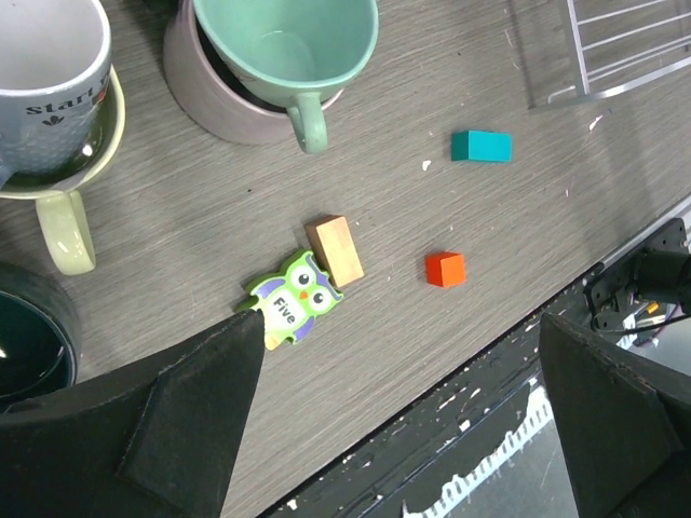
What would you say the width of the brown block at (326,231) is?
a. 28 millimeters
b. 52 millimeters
a
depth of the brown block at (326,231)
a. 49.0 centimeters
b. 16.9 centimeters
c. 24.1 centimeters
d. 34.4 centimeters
d
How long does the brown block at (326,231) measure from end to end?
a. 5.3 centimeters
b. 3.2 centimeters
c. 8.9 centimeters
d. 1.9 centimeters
a
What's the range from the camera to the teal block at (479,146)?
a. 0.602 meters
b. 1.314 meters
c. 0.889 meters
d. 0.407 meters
d
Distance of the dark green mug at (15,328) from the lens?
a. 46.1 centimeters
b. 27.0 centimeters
b
